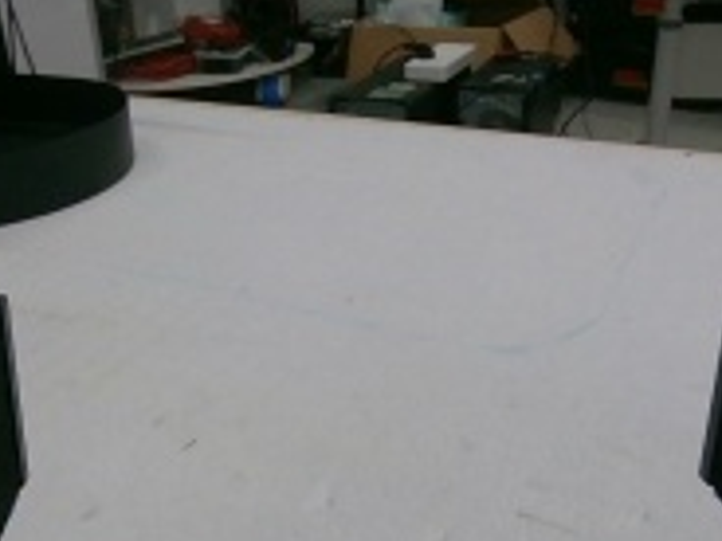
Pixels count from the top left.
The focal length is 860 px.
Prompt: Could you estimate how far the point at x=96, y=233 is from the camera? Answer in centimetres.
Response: Somewhere near 34.5 cm.

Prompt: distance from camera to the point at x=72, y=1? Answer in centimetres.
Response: Depth: 217.9 cm.

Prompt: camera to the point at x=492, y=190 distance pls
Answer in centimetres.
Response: The point at x=492, y=190 sits about 37.2 cm away.

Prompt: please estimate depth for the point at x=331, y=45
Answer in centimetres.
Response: Maybe 270.3 cm.

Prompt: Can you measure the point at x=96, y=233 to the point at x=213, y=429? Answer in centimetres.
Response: Around 15.6 cm, point to point.

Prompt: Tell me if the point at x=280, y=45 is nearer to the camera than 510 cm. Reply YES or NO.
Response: YES

